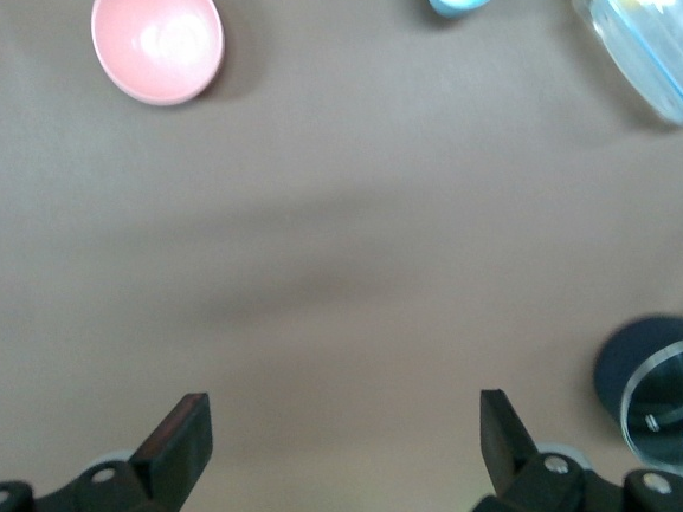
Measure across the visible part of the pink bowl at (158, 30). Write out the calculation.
True size ≈ 13.7 cm
Endpoints: (100, 60), (213, 4)
Size in the image = √((213 - 100)² + (60 - 4)²) = 126 px
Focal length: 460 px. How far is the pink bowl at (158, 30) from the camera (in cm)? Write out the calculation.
Depth = focal length · true size / size in the image = 460 · 13.7 / 126 = 50.0 cm
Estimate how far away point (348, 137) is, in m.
0.534
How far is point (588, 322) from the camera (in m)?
0.574
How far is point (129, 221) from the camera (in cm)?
56.2
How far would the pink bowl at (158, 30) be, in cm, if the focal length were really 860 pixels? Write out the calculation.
Depth = focal length · true size / size in the image = 860 · 13.7 / 126 = 93.5 cm
